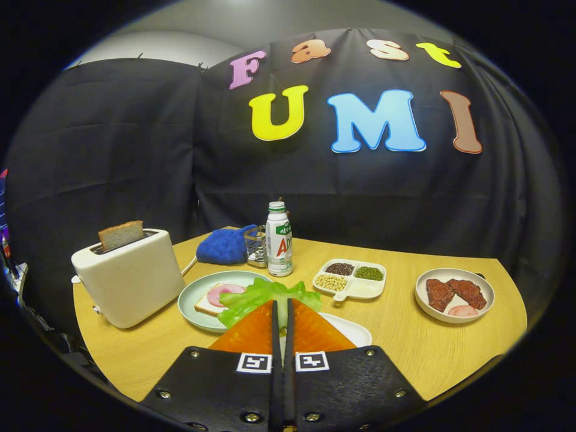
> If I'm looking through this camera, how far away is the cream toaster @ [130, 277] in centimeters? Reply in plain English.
It's 24.3 cm away.
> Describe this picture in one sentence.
A gripper with orange fingers reaches over a wooden table holding a toaster, a bottle, a blue cloth and several dishes of food, with large colourful letters on a black curtain behind.
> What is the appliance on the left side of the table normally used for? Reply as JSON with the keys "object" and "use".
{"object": "toaster", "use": "toasting slices of bread"}
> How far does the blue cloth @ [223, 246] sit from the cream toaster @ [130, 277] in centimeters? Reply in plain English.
My estimate is 32.6 cm.
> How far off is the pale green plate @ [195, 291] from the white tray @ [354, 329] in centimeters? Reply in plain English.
I'd say 32.7 cm.
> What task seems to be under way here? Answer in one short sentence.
The gripper seems to be putting together a sandwich by adding lettuce.
